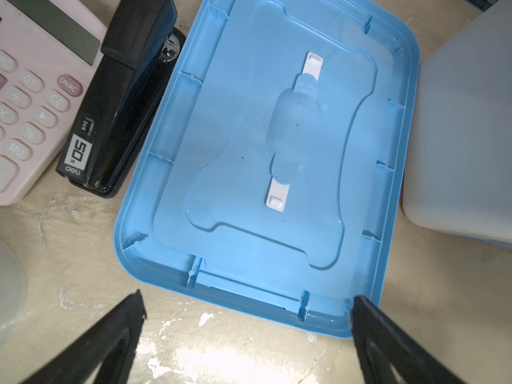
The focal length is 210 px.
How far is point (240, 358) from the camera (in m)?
0.188
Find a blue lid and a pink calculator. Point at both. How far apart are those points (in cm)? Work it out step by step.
Blue lid: pixel (253, 124), depth ~ 21.1 cm
Pink calculator: pixel (27, 55), depth ~ 15.7 cm
Difference across the image ~ 17.0 cm
Depth difference = 21.1 - 15.7 = 5.4 cm
Total distance = sqrt(difference across the image**2 + depth difference**2) = sqrt(17.0**2 + 5.4**2) = 17.8 cm
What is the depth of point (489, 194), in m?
0.165
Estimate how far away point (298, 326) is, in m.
0.189
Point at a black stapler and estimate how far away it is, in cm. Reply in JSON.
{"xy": [142, 42], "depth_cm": 14.6}
